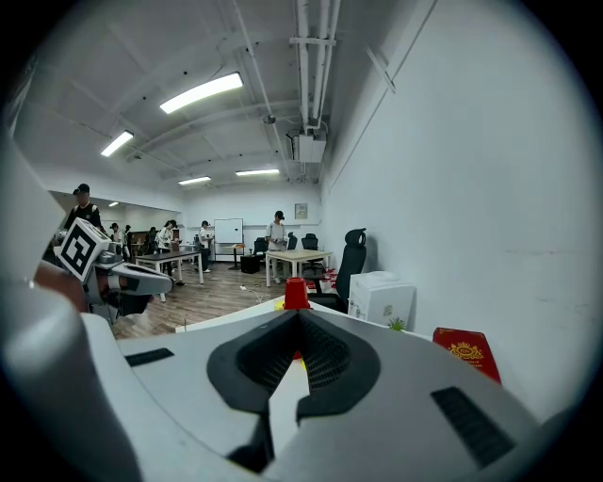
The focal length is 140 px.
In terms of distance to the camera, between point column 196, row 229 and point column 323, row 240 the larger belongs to point column 196, row 229.
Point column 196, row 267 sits 422 centimeters from the camera.
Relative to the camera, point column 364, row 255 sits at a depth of 101 centimeters.
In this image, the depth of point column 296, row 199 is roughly 501 centimeters.
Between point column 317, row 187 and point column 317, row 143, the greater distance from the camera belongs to point column 317, row 187.
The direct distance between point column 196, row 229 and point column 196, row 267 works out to 188 centimeters.
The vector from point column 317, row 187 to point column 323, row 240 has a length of 203 centimeters.
